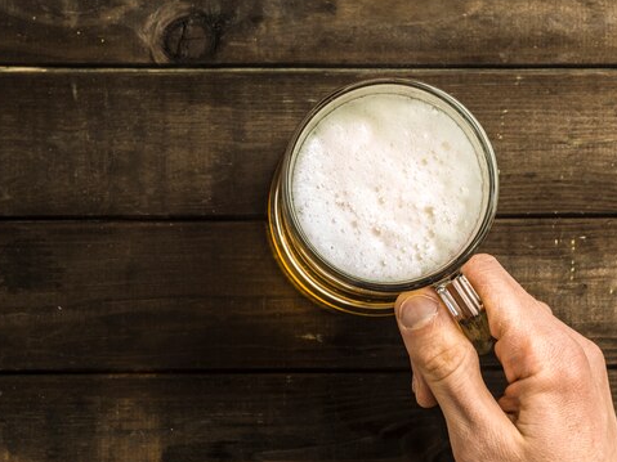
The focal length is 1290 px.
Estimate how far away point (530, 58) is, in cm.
62.5
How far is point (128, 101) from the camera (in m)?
0.617
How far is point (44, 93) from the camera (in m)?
0.616
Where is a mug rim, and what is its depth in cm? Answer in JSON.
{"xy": [473, 240], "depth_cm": 51.5}
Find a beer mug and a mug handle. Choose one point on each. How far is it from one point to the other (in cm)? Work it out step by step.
Beer mug: pixel (384, 200), depth ≈ 52.6 cm
Mug handle: pixel (466, 310), depth ≈ 53.1 cm
Offset in the image plane ≈ 5.7 cm
Depth offset = 53.1 - 52.6 = 0.5 cm
Distance = √(offset in the image plane² + depth offset²) = √(5.7² + 0.5²) = 5.7 cm
